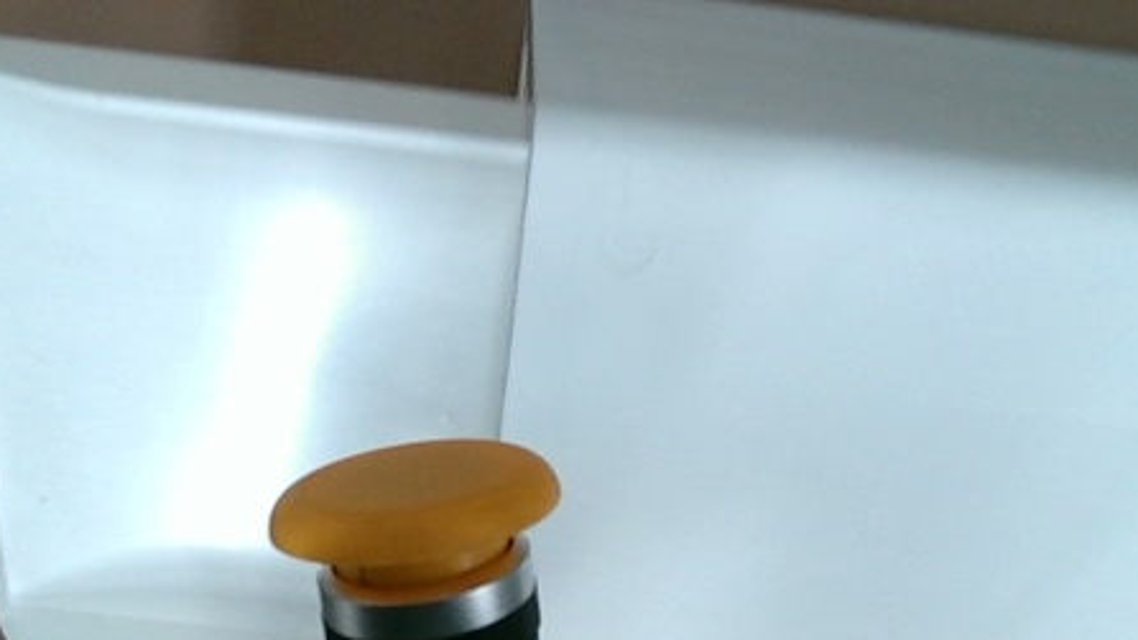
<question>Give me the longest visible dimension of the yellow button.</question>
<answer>3.7 cm</answer>
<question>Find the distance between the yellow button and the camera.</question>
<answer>12.4 cm</answer>
